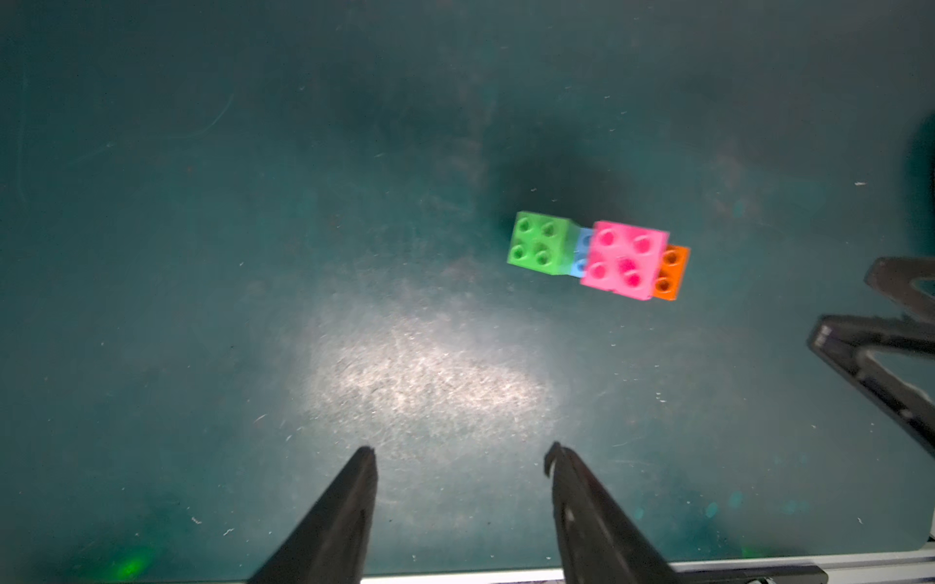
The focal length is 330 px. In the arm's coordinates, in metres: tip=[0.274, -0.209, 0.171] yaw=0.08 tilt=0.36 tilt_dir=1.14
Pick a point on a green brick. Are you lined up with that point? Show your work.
Green brick: at (543, 242)
Where the gripper would land: (425, 322)
Error right in the picture ≈ 0.066 m
Error up in the picture ≈ 0.059 m
Picture right, in the arm's axes = (cos(yaw), sin(yaw)) = (cos(0.08), sin(0.08)) = (0.997, 0.080)
Picture up, in the arm's axes = (-sin(yaw), cos(yaw)) = (-0.080, 0.997)
Move = error right × picture right + error up × picture up = 0.066 × (0.997, 0.080) + 0.059 × (-0.080, 0.997) = (0.061, 0.064) m
Target = tip + move = (0.274, -0.209) + (0.061, 0.064) = (0.335, -0.145) m
Distance to move = √(0.061² + 0.064²) = 0.088 m
Lined up (within 0.02 m)? 0.088 ≥ 0.02, so no
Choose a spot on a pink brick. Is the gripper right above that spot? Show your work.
Pink brick: at (625, 256)
Where the gripper would land: (425, 322)
Error right in the picture ≈ 0.098 m
Error up in the picture ≈ 0.052 m
Picture right, in the arm's axes = (cos(yaw), sin(yaw)) = (cos(0.08), sin(0.08)) = (0.997, 0.080)
Picture up, in the arm's axes = (-sin(yaw), cos(yaw)) = (-0.080, 0.997)
Move = error right × picture right + error up × picture up = 0.098 × (0.997, 0.080) + 0.052 × (-0.080, 0.997) = (0.094, 0.060) m
Target = tip + move = (0.274, -0.209) + (0.094, 0.060) = (0.368, -0.149) m
Distance to move = √(0.094² + 0.060²) = 0.112 m
Lined up (within 0.02 m)? 0.112 ≥ 0.02, so no
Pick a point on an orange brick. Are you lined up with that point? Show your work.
Orange brick: at (677, 254)
Where the gripper would land: (425, 322)
Error right in the picture ≈ 0.148 m
Error up in the picture ≈ 0.051 m
Picture right, in the arm's axes = (cos(yaw), sin(yaw)) = (cos(0.08), sin(0.08)) = (0.997, 0.080)
Picture up, in the arm's axes = (-sin(yaw), cos(yaw)) = (-0.080, 0.997)
Move = error right × picture right + error up × picture up = 0.148 × (0.997, 0.080) + 0.051 × (-0.080, 0.997) = (0.143, 0.063) m
Target = tip + move = (0.274, -0.209) + (0.143, 0.063) = (0.417, -0.146) m
Distance to move = √(0.143² + 0.063²) = 0.156 m
Lined up (within 0.02 m)? 0.156 ≥ 0.02, so no
